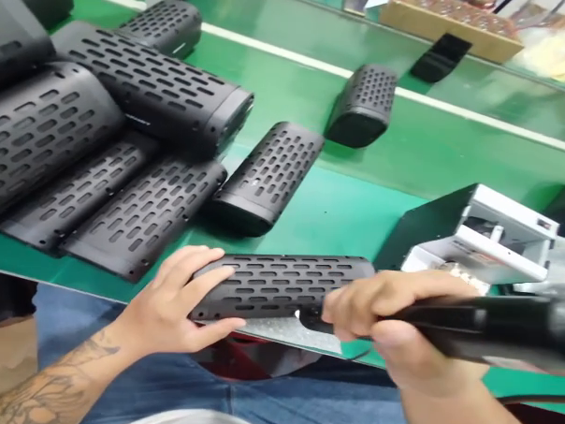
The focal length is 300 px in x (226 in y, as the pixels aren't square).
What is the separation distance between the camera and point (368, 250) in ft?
1.70

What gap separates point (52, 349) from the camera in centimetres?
36.0

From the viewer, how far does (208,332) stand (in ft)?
0.94

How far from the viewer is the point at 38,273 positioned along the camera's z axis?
326 mm

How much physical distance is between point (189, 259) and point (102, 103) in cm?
23.4

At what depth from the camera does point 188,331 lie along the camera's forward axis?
0.28 m

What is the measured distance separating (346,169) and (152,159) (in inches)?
15.06

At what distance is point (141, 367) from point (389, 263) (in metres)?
0.44

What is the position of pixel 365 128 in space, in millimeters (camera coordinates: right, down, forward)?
(150, -208, 597)

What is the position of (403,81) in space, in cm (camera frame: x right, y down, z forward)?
(34.7, -51.2, 96.8)

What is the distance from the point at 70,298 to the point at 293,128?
1.568 ft

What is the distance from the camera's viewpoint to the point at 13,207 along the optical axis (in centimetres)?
25.6

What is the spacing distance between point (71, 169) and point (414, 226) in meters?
0.54

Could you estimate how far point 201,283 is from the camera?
0.907ft

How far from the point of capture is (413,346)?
0.504 ft

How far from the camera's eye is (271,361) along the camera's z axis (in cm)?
100.2

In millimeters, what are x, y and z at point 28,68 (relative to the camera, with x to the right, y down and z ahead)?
(-228, -172, 238)

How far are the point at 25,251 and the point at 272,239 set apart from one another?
0.34 metres
